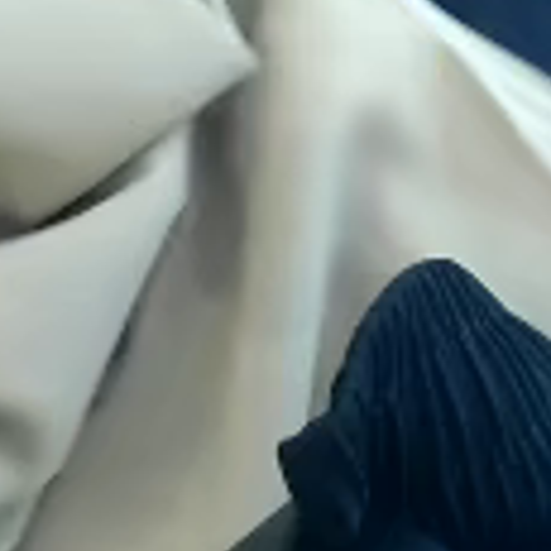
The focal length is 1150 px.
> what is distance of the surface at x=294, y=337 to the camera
324 millimetres
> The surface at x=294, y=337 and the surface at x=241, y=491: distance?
46 millimetres
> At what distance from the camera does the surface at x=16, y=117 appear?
295 millimetres
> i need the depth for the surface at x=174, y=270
322 millimetres
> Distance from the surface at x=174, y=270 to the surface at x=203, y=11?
71 millimetres
